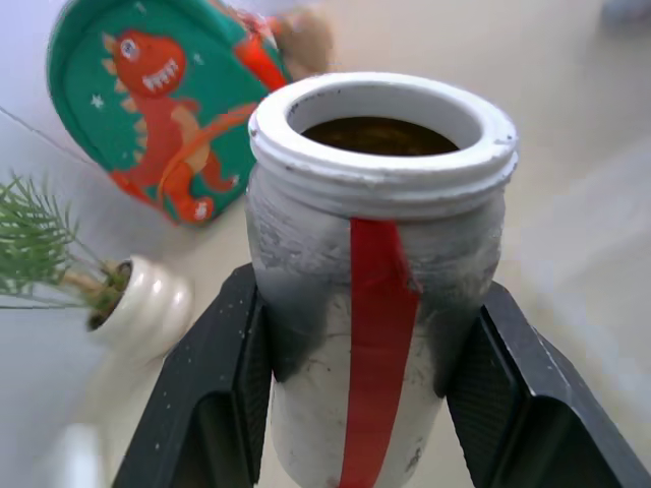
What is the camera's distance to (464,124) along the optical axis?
0.066m

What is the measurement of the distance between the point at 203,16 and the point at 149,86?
0.341ft

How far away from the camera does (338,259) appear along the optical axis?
57 millimetres

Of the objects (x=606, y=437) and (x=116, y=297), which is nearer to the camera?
(x=606, y=437)

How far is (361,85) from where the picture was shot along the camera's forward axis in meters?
0.069

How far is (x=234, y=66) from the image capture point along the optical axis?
454mm

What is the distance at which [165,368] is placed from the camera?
0.062 m

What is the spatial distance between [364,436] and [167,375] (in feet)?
0.136

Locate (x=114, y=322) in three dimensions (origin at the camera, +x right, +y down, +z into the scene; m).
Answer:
(-0.221, 0.082, 0.419)

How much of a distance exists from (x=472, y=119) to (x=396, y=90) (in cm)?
1.4

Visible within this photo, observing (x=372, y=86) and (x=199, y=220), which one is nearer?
(x=372, y=86)

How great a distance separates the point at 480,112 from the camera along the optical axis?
64 mm

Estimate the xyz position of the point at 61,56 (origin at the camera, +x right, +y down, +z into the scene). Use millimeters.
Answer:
(-288, -207, 433)

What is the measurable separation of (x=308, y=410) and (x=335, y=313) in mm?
28

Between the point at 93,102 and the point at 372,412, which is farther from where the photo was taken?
the point at 93,102

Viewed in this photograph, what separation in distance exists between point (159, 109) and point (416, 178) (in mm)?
501

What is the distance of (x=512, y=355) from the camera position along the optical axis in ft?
0.201

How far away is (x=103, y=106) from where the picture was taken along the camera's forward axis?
0.479 meters

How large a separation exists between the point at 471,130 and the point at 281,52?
1.563ft

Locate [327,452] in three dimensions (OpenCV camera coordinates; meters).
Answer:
(0.000, 0.044, 0.085)

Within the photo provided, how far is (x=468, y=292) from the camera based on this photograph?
0.062 m
